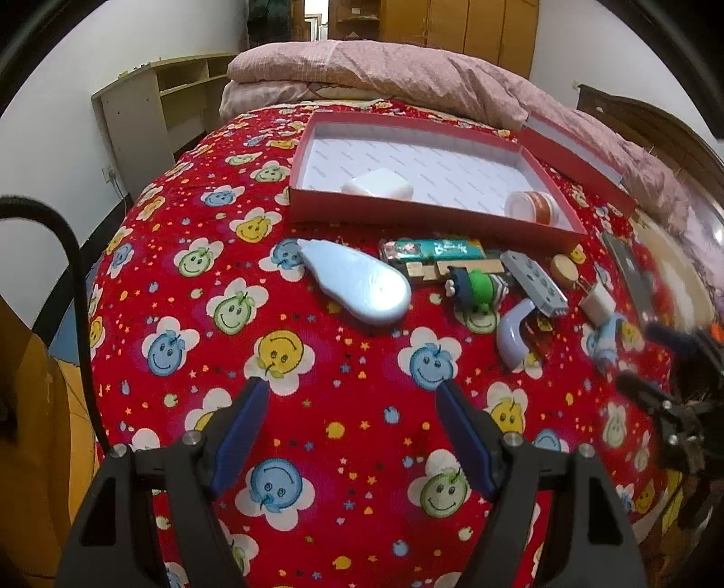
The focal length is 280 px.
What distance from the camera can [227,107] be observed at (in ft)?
1.980

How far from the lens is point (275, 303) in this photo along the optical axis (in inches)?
6.71

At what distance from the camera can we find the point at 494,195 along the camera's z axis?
24.9 cm

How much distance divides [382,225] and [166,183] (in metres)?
0.254

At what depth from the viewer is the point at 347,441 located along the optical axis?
13.1 cm

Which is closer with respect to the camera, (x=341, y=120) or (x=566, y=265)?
(x=566, y=265)

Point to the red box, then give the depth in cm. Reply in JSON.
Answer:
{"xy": [435, 208], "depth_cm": 18.5}

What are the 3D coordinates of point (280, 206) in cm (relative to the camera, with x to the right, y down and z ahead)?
(-5.9, -8.6, 21.6)

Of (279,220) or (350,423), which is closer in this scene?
(350,423)

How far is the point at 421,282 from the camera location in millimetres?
183

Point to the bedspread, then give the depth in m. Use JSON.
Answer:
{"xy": [344, 362], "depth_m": 0.153}

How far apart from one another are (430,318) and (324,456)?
10.4 cm

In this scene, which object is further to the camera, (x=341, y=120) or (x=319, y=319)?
(x=341, y=120)

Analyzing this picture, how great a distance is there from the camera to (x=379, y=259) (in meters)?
0.191

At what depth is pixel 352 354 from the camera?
0.510ft

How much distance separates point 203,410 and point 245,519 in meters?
0.064

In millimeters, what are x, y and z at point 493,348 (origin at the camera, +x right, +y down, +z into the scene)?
(92, 26, 160)

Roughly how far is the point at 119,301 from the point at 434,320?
0.228 meters

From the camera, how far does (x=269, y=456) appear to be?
0.405ft
